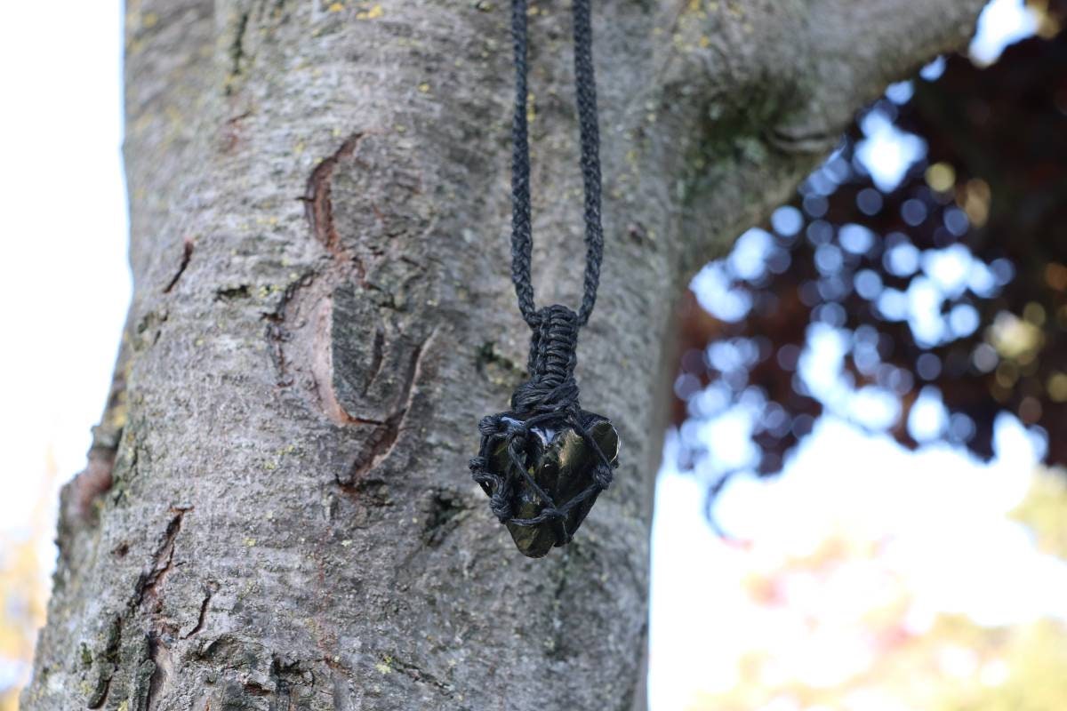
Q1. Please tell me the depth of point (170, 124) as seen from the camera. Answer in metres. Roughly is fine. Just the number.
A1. 0.47

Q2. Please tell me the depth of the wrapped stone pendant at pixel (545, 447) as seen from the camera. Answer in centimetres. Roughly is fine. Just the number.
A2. 32

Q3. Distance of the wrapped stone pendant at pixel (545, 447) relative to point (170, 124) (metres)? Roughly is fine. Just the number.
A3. 0.21

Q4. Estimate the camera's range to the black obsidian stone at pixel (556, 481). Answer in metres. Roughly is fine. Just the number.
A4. 0.32

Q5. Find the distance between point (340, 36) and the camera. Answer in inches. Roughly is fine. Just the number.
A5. 16

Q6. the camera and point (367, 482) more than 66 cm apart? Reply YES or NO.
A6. NO

